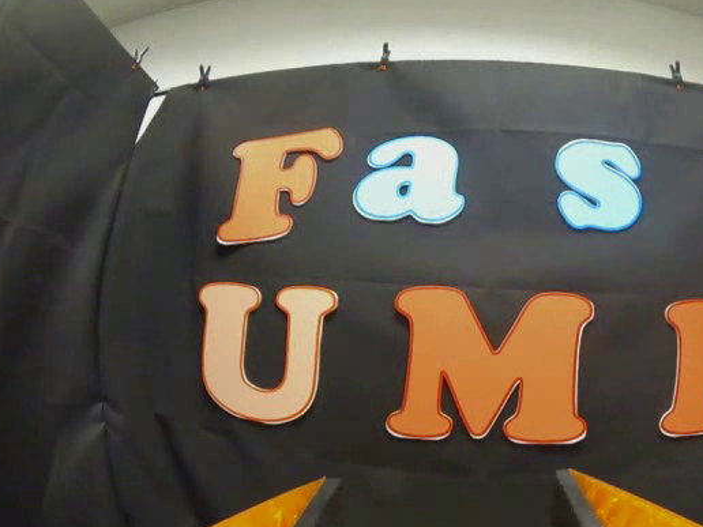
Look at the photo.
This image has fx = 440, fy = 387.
which one is more distant point (700, 522) or point (120, 232)
It's point (120, 232).
which one is more distant point (262, 320) or point (116, 157)
It's point (116, 157).
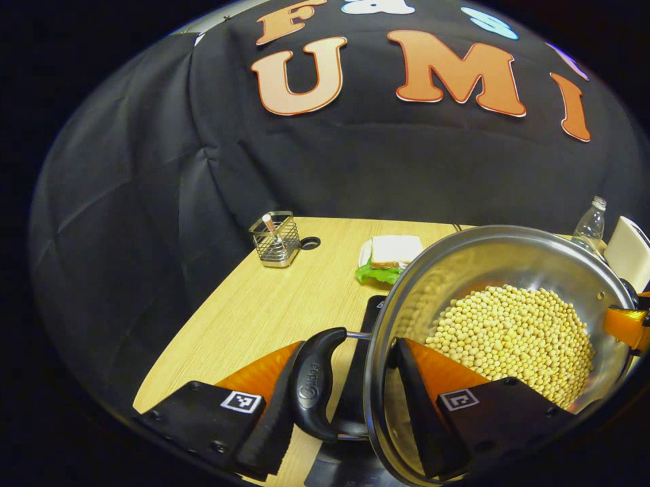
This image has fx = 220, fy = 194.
which one is more distant point (305, 408) or point (309, 329)
It's point (309, 329).
which one is more distant point (491, 164) or point (177, 313)
It's point (177, 313).
